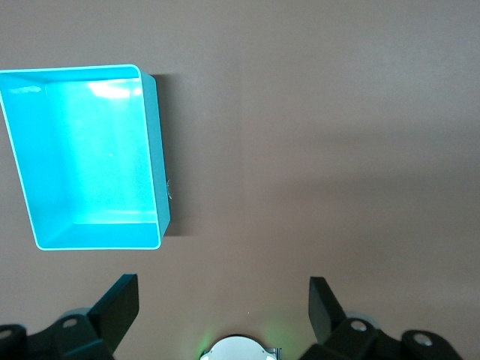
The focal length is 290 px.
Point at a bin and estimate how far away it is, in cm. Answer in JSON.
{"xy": [87, 157], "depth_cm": 59.9}
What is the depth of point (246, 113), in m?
0.564
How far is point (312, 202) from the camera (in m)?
0.606
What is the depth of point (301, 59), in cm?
53.4
